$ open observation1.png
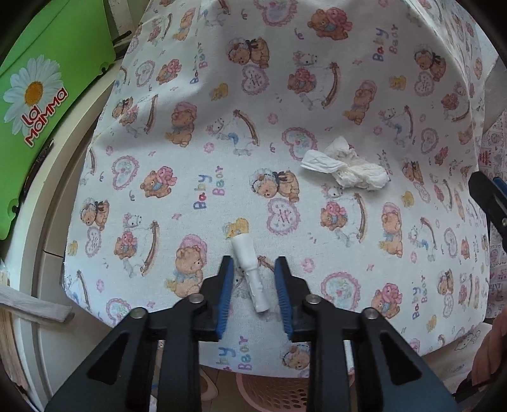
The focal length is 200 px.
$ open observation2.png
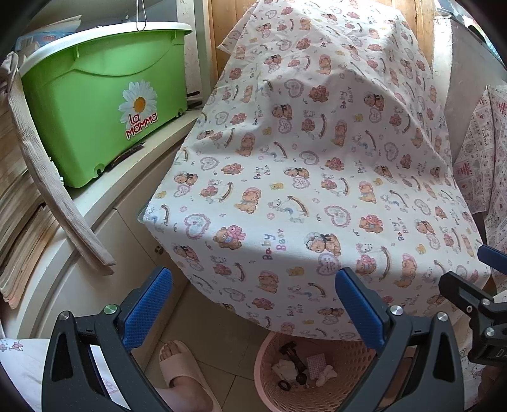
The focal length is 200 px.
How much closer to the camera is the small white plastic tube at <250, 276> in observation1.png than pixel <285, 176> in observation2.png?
157 millimeters
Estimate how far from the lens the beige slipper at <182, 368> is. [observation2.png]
349 millimeters
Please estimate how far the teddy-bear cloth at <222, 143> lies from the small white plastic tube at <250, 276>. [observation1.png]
114 millimeters
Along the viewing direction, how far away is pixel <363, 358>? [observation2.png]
267 millimeters
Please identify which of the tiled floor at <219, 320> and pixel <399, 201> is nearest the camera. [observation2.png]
Pixel <399, 201>
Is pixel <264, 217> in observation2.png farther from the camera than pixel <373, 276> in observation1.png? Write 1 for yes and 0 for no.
1
